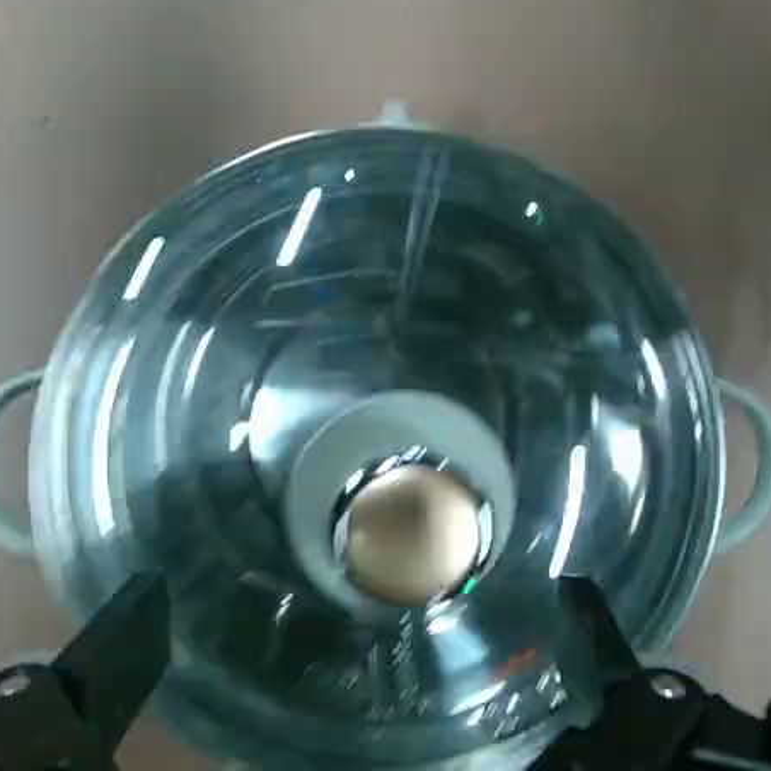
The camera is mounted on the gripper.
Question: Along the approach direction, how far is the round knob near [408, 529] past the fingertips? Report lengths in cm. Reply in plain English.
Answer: To be level with the round knob near [408, 529], the gripper must still advance 2.4 centimeters.

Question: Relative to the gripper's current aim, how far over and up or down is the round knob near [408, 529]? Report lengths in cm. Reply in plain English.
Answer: To aim the arm at the round knob near [408, 529], jog it 1.0 centimeters to the right and 0.5 centimeters up.

